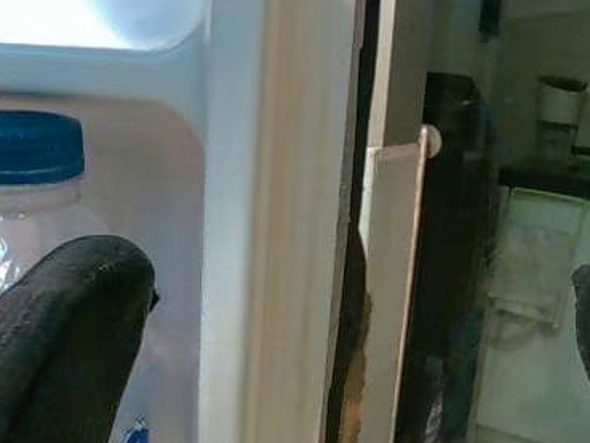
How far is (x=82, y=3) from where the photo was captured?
15.1cm

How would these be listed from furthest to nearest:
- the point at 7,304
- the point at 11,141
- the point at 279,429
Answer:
the point at 279,429, the point at 11,141, the point at 7,304

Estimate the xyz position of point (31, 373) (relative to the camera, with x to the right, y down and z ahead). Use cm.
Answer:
(-2.6, 1.5, 6.4)

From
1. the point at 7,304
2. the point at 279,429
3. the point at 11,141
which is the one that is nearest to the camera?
the point at 7,304

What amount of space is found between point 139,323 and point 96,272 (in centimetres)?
1.8

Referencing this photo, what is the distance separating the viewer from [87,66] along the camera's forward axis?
15.4 centimetres

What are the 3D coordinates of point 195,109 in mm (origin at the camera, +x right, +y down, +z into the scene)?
(-24, -27, 157)

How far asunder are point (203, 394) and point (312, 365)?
4.6cm

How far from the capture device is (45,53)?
152 millimetres

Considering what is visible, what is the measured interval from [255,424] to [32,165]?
0.09 metres

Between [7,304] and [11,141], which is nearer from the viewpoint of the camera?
[7,304]

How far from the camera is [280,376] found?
191 millimetres

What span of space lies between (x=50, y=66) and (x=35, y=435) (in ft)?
0.37

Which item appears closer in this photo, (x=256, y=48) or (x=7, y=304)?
(x=7, y=304)

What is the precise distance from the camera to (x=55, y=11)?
151 millimetres

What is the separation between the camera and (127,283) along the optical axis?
0.09m

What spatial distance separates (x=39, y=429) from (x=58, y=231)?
10.0cm

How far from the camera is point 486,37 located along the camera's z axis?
0.93 metres

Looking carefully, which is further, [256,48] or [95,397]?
[256,48]

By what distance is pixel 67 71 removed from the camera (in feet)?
0.51

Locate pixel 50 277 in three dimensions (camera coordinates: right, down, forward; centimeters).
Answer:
(-3.0, 0.7, 7.9)

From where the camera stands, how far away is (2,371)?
0.06m

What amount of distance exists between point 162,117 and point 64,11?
0.03m
